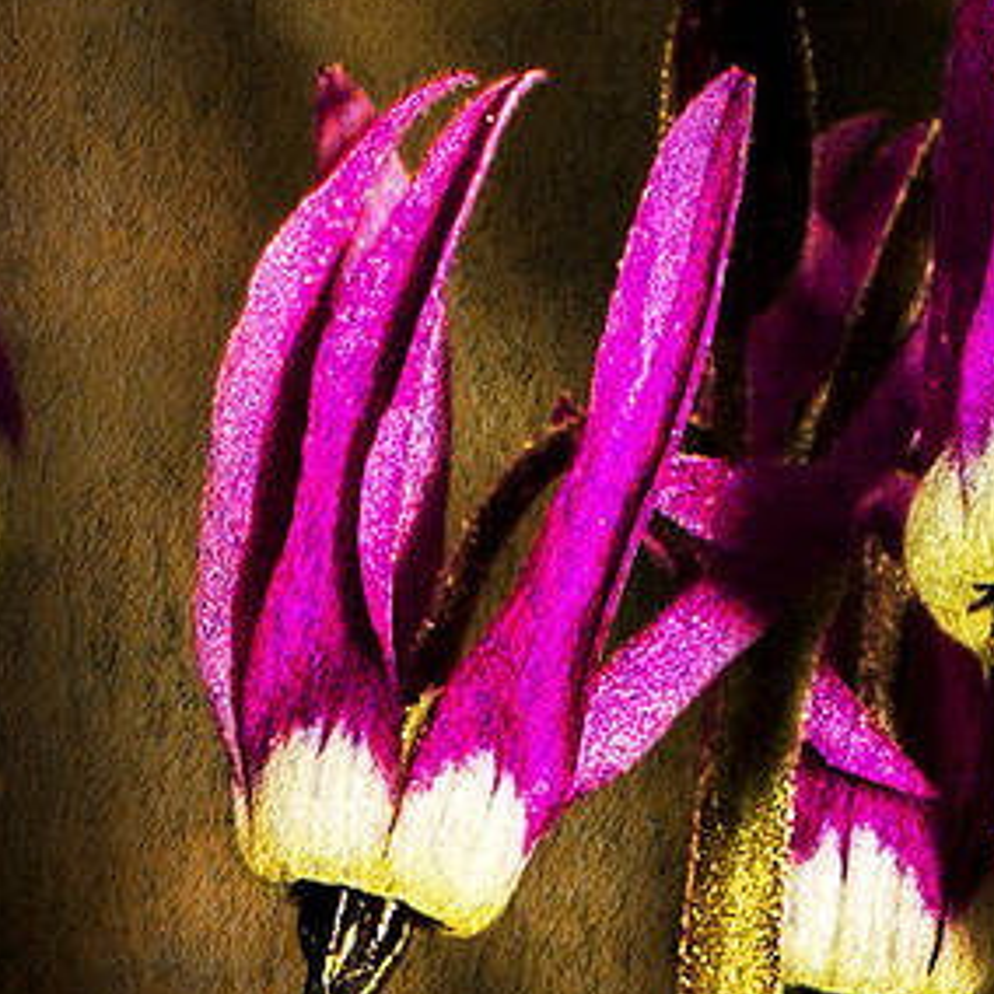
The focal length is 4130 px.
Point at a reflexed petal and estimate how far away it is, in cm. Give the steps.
Position in the image: (582, 537)
Edge pixels: (442, 915), (743, 82)
Size in pixels = sqrt((743 - 442)^2 + (915 - 82)^2) = 886 px
True size ≈ 1.9 cm
Depth = focal length * true size / size in pixels = 4130 * 1.9 / 886 = 8.9 cm
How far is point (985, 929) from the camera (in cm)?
9.5
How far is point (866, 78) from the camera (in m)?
0.11
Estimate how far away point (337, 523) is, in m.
0.09
